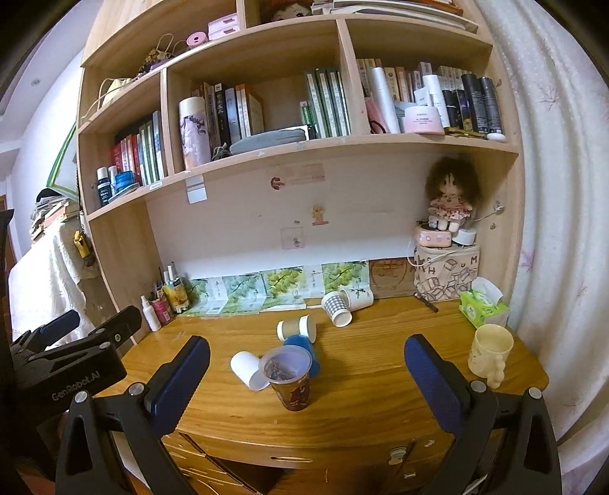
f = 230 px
Input: What's the camera's distance to the white printed cup seen at [358, 298]?
Output: Looks like 65.7 centimeters.
Input: From the surface at [375, 323], how far is the white printed cup seen at [358, 298]?
Output: Roughly 8.8 centimeters in a straight line.
Input: Pick the nearer of the point seen at [297, 328] and the cream mug seen at [489, 352].
Output: The cream mug is the nearer one.
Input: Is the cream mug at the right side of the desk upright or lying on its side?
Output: The cream mug is standing upright.
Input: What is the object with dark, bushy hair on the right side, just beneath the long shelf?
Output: A doll
Input: camera to the green tissue pack seen at [482, 307] distance pls
Output: I'd say 47.3 centimeters.
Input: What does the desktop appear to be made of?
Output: The desktop appears to be made of wood.
